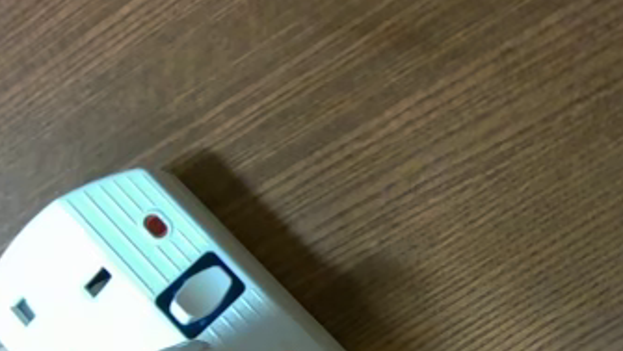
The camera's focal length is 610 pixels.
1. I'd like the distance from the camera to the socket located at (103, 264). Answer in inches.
6.6 inches
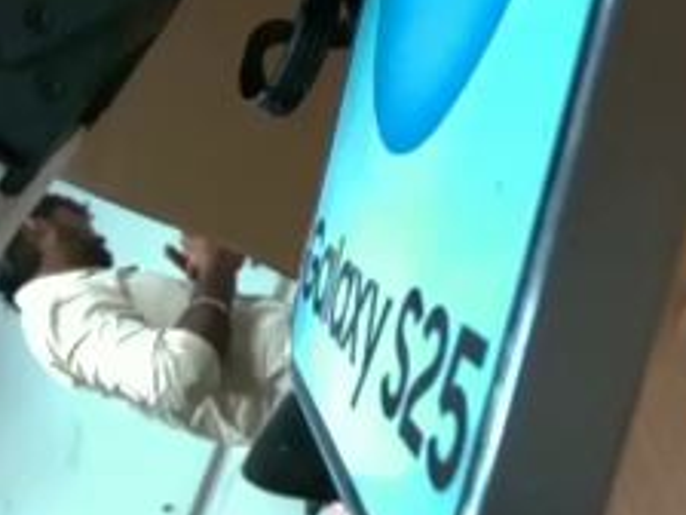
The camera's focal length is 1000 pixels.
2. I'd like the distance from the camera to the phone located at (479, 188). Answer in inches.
2.2 inches
